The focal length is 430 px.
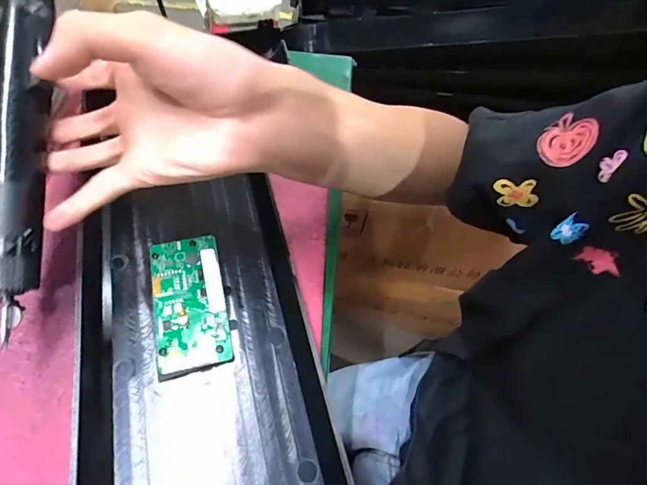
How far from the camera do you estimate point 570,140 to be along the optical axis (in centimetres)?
27.3

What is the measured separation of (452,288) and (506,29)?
1.575 feet

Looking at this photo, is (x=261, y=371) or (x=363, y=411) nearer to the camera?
(x=261, y=371)

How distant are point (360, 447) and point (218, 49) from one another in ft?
1.26

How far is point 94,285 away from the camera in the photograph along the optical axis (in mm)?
290

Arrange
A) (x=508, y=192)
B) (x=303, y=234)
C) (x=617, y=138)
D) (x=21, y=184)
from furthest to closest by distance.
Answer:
(x=303, y=234) → (x=508, y=192) → (x=617, y=138) → (x=21, y=184)

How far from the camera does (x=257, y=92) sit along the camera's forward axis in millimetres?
197

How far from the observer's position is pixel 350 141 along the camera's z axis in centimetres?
24.3

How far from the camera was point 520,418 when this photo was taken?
34.9 centimetres

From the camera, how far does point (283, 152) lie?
215 mm

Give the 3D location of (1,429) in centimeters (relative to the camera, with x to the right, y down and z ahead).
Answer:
(-19.6, 11.4, 24.8)

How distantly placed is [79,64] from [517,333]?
13.72 inches

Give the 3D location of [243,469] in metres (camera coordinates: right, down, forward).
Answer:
(-0.047, 0.131, 0.251)

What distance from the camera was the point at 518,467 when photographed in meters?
0.34

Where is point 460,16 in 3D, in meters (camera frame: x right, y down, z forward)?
(0.207, -0.347, 0.661)

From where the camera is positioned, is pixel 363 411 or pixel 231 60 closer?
pixel 231 60

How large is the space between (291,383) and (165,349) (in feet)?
0.28

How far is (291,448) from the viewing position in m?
0.26

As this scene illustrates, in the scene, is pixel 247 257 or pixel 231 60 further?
pixel 247 257

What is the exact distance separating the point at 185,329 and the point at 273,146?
0.14m

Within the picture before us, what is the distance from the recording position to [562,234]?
0.919 feet

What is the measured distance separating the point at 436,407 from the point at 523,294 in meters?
0.15

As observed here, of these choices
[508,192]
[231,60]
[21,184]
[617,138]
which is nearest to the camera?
[231,60]
